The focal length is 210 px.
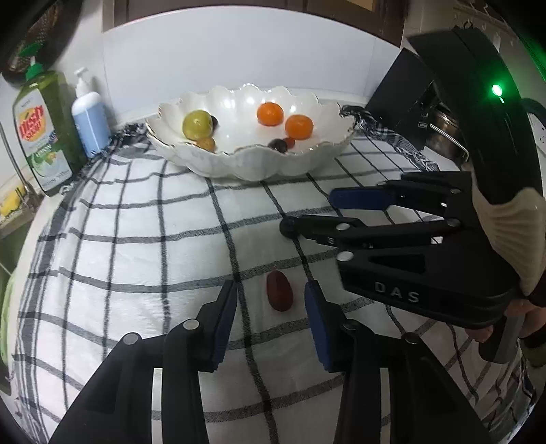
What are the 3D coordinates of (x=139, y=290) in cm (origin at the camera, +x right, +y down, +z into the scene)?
(-11.1, 4.9, 14.8)

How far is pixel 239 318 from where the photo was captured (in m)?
0.143

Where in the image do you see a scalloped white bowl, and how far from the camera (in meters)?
[239,164], 0.181 meters

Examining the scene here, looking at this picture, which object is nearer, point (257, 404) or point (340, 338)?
point (340, 338)

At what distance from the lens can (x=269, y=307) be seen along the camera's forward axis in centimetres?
15.1

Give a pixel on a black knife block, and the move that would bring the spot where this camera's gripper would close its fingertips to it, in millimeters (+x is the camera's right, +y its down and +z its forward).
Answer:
[403,88], offset (286, -344, 174)

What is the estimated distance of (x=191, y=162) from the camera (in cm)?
18.8

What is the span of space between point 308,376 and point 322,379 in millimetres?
11

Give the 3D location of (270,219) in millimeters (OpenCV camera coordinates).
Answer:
(0, -12, 207)

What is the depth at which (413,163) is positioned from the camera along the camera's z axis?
33.5cm

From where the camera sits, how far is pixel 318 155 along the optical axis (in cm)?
19.3

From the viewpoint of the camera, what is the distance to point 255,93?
34.0 cm

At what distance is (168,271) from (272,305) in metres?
0.093

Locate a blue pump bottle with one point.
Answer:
[89,115]

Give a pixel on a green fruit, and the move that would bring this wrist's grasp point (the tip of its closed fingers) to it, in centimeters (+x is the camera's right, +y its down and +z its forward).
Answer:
(197, 124), offset (-10.7, -19.2, 13.4)

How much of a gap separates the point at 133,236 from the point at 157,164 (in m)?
0.134

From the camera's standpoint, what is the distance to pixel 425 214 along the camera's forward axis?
0.769 feet

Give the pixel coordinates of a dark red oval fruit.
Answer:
(279, 291)

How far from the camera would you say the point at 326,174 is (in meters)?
0.266

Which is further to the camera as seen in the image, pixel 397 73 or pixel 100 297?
pixel 397 73

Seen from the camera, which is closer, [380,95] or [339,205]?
[339,205]

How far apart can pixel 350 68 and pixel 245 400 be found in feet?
2.007
